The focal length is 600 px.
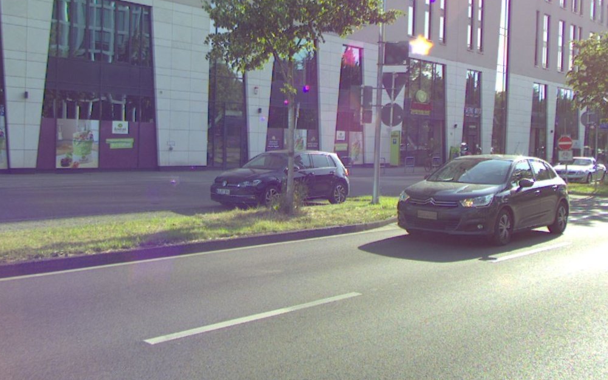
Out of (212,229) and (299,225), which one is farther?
(299,225)

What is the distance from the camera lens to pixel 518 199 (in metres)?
11.0

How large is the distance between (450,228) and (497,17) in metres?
41.9

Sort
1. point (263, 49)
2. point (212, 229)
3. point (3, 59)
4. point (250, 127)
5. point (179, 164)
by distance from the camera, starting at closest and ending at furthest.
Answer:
1. point (212, 229)
2. point (263, 49)
3. point (3, 59)
4. point (179, 164)
5. point (250, 127)

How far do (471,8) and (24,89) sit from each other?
113ft

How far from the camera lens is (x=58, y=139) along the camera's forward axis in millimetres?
21997

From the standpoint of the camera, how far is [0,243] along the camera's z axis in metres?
7.51

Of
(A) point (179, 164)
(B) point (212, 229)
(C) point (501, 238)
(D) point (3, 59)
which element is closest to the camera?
(B) point (212, 229)

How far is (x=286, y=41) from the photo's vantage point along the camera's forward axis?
1294 cm

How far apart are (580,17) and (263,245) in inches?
2372

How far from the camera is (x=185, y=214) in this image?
12650 millimetres

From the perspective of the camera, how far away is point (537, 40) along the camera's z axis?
54.0 m

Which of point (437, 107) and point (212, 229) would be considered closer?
point (212, 229)

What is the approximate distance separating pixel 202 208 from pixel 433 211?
18.7 feet

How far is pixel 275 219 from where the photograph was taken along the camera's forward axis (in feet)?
37.8

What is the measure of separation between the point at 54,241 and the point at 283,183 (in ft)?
17.9

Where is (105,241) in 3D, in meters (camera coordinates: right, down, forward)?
(-2.72, 0.68, 8.05)

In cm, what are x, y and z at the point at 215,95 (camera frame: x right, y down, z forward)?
(-414, -424, 2776)

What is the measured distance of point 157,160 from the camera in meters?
25.5

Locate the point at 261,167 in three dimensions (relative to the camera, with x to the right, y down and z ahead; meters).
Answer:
(-1.07, -0.54, 15.13)

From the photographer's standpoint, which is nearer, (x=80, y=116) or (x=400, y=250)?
(x=400, y=250)

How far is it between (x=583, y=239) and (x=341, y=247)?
4.64 metres

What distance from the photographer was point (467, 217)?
1031cm
